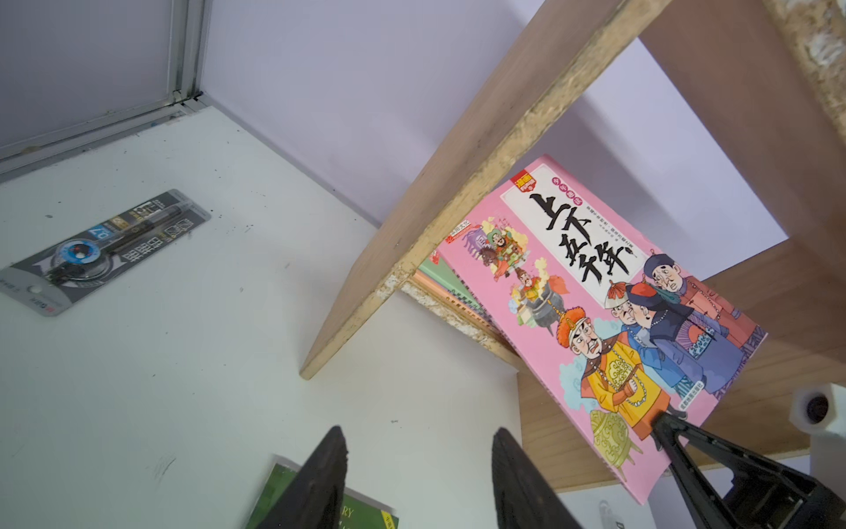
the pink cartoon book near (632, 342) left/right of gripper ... right
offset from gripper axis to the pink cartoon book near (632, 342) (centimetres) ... right by 18, down by 8
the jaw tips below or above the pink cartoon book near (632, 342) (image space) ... below
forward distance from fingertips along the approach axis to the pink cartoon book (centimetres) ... 14
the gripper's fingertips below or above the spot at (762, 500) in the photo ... above
